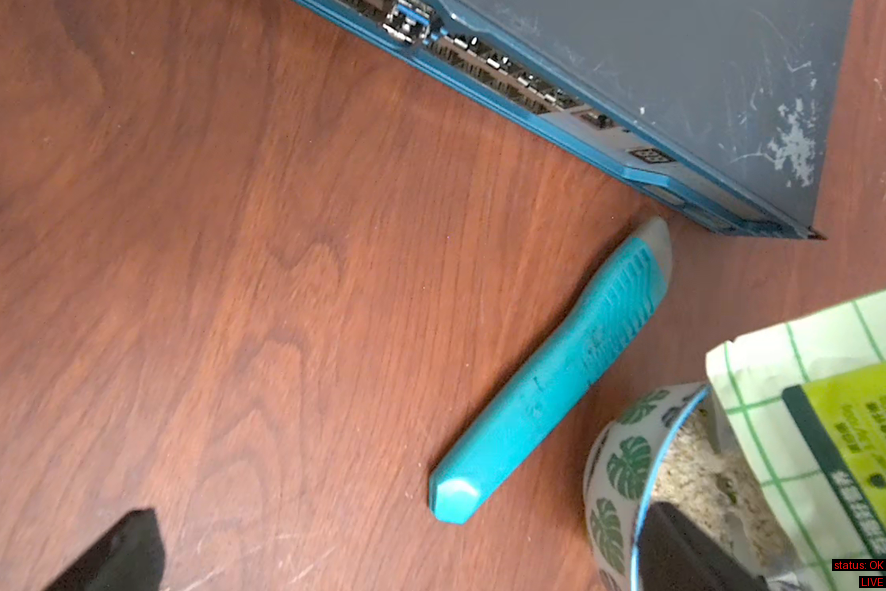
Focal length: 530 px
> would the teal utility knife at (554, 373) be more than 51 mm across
no
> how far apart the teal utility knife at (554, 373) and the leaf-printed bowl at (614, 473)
42 mm
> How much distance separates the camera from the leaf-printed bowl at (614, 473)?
210 mm
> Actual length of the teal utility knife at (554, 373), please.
156 mm
